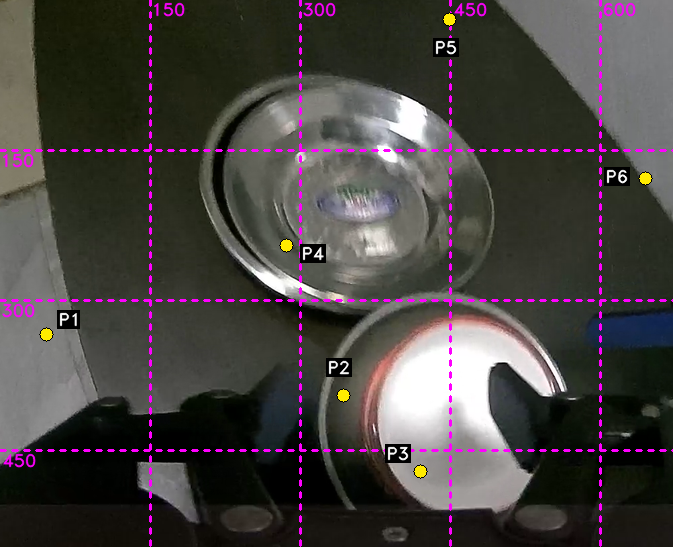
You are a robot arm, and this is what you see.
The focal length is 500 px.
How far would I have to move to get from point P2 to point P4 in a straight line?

Roughly 101 mm.

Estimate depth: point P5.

454 mm or so.

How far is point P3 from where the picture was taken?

I'd say 190 mm.

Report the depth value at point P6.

Maybe 429 mm.

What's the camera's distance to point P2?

The camera is 203 mm from point P2.

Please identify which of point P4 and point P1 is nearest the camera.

Point P4 is in front.

